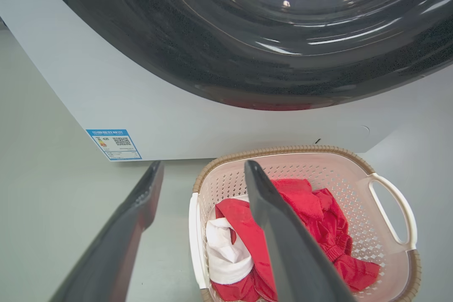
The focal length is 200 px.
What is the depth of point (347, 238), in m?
0.35
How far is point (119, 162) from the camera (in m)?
0.48
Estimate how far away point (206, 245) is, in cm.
33.4
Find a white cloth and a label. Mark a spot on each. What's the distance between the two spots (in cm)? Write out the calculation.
White cloth: pixel (229, 256), depth ≈ 31.0 cm
Label: pixel (112, 139), depth ≈ 37.1 cm
Difference across the image ≈ 27.6 cm
Depth difference = 37.1 − 31.0 = 6.1 cm
Total distance = √(difference across the image² + depth difference²) = √(27.6² + 6.1²) = 28.3 cm
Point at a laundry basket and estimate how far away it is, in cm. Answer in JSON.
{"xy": [326, 165], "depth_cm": 36.0}
